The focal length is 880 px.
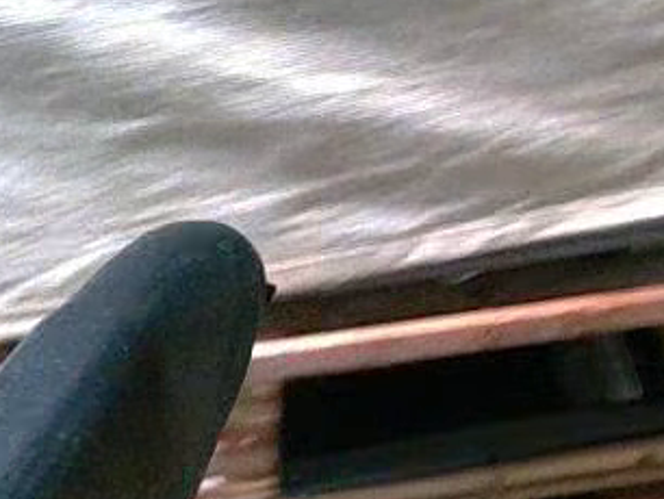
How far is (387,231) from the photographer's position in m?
0.421

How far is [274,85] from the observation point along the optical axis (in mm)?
382

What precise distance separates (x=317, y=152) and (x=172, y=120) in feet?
0.209

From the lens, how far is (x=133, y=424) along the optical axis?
0.074m

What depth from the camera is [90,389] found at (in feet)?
0.229

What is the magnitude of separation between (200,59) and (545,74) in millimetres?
151

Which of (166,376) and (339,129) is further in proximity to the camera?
(339,129)

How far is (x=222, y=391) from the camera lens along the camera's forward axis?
0.098 meters

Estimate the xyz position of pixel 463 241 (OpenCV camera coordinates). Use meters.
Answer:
(0.064, -0.004, 0.426)

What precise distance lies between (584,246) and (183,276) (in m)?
0.372

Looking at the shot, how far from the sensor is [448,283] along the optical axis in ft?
1.494

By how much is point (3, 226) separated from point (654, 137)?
302 millimetres

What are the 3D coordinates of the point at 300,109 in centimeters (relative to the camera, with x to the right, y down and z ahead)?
(-1.3, -6.1, 38.8)

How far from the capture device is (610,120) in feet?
1.312

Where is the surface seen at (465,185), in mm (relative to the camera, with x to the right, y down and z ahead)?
(63, -30, 410)

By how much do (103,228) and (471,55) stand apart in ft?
0.601

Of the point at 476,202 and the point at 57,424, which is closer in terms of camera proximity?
the point at 57,424

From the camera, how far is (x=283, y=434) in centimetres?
60.4

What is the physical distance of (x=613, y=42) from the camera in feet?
1.252

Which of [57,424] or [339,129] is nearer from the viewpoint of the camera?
[57,424]

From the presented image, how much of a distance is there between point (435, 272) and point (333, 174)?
0.075m
